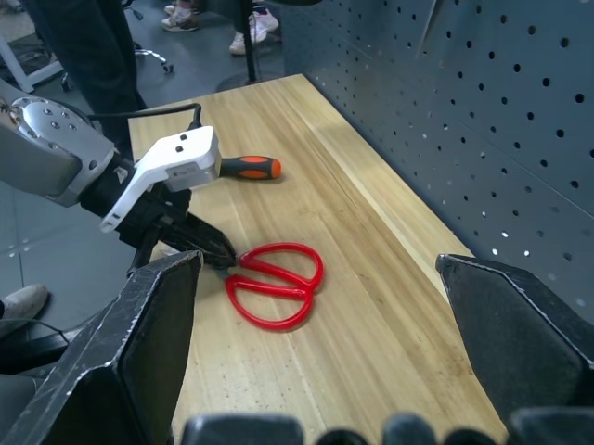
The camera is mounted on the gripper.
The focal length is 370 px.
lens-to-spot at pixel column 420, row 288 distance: 308 mm
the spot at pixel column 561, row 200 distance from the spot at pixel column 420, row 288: 121 mm
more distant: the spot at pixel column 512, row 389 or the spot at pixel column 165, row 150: The spot at pixel column 165, row 150
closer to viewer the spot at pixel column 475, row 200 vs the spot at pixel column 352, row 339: The spot at pixel column 352, row 339
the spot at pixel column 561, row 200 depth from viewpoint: 257 mm
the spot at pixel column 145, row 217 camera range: 287 mm
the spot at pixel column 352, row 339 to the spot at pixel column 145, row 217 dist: 187 mm
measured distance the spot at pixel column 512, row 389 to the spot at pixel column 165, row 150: 262 mm
